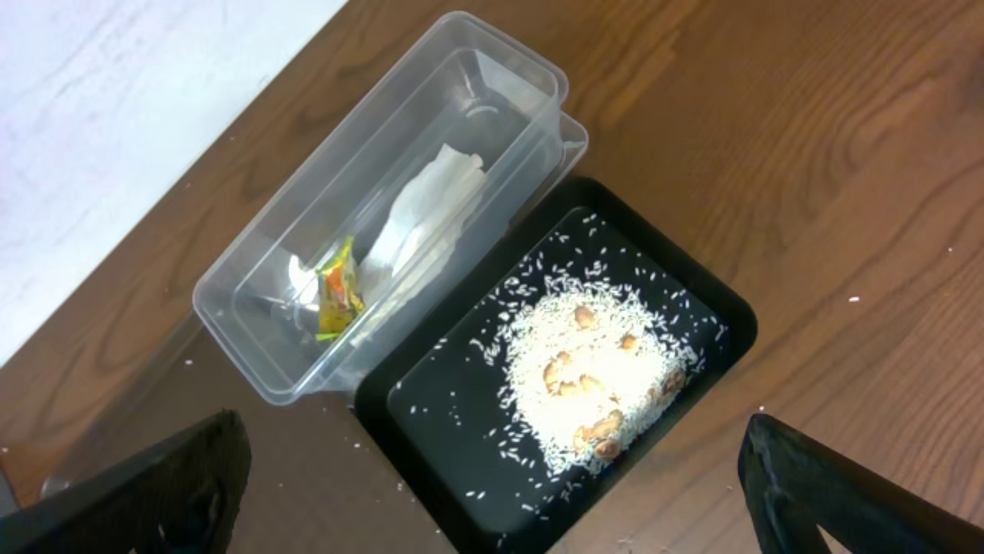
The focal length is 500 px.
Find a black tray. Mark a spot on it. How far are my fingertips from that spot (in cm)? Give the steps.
Where the fingertips would meet: at (486, 457), depth ≈ 9.5 cm
Black tray: at (435, 440), depth ≈ 41.4 cm
Forward = object depth − fingertip depth = 41.4 − 9.5 = 31.9 cm
Right of the fingertips ≈ -4.3 cm
Down from the fingertips ≈ 10.3 cm
Total distance = √(forward² + right² + down²) = √(31.9² + (-4.3)² + 10.3²) = 33.8 cm
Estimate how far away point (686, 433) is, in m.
0.371
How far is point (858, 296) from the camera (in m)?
0.367
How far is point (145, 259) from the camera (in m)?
0.546
